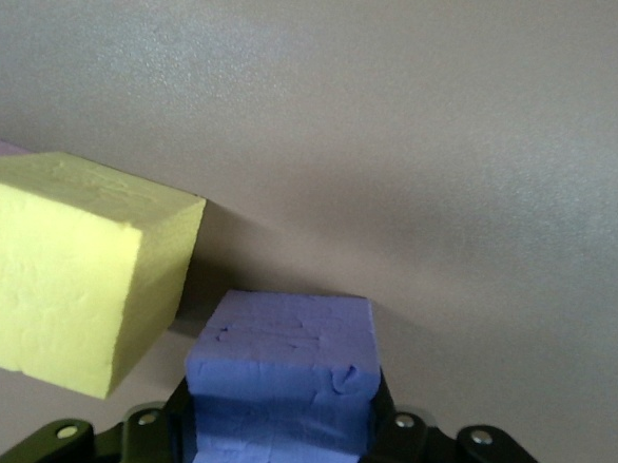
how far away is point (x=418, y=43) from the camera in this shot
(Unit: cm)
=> Roughly 15.4cm.
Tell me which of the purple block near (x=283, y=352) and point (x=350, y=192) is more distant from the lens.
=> Point (x=350, y=192).
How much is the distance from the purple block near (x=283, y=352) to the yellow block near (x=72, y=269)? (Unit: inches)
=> Roughly 2.7in.
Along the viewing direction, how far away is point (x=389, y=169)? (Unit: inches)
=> Roughly 6.5in.
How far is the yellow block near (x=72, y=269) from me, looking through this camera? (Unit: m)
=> Roughly 0.119m.
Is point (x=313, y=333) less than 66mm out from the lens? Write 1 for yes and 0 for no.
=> 0
